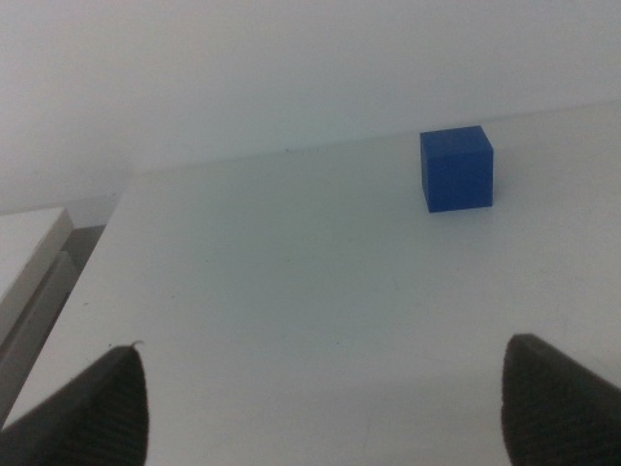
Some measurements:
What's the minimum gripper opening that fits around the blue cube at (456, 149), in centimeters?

5.1 cm

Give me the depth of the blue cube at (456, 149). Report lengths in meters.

0.445 m

